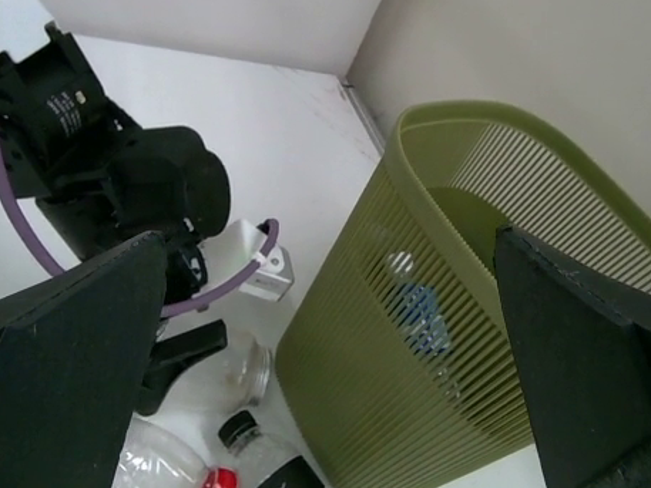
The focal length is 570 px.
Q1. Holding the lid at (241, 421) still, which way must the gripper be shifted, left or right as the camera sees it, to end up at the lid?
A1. Left

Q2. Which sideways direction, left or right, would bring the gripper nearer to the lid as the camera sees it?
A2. Left

